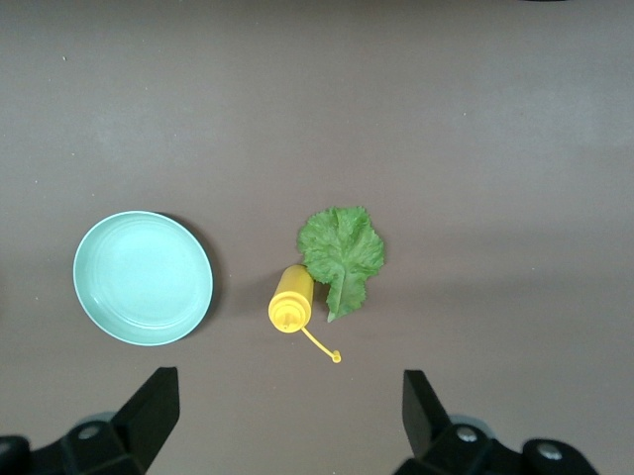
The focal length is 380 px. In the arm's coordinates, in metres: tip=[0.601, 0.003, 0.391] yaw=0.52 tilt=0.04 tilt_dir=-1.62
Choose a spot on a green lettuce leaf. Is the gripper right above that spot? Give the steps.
Green lettuce leaf: pixel (340, 244)
Going straight down, the gripper lands at: (314, 241)
Gap right in the picture ≈ 0.036 m
Gap up in the picture ≈ -0.006 m
Picture right, in the arm's axes = (cos(yaw), sin(yaw)) = (cos(0.52), sin(0.52)) = (0.868, 0.497)
Picture up, in the arm's axes = (-sin(yaw), cos(yaw)) = (-0.497, 0.868)
Move = gap right · picture right + gap up · picture up = 0.036 · (0.868, 0.497) + (-0.006) · (-0.497, 0.868) = (0.034, 0.013) m
New position = tip + move = (0.601, 0.003) + (0.034, 0.013) = (0.635, 0.016) m
Distance to move = √(0.034² + 0.013²) = 0.036 m
Lined up (within 0.02 m)? 0.036 ≥ 0.02, so no
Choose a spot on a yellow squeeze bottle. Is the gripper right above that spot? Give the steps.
Yellow squeeze bottle: pixel (291, 302)
Going straight down, the gripper lands at: (314, 241)
Gap right in the picture ≈ -0.023 m
Gap up in the picture ≈ -0.046 m
Picture right, in the arm's axes = (cos(yaw), sin(yaw)) = (cos(0.52), sin(0.52)) = (0.868, 0.497)
Picture up, in the arm's axes = (-sin(yaw), cos(yaw)) = (-0.497, 0.868)
Move = gap right · picture right + gap up · picture up = -0.023 · (0.868, 0.497) + (-0.046) · (-0.497, 0.868) = (0.003, -0.051) m
New position = tip + move = (0.601, 0.003) + (0.003, -0.051) = (0.604, -0.048) m
Distance to move = √(0.003² + (-0.051)²) = 0.051 m
Lined up (within 0.02 m)? 0.051 ≥ 0.02, so no
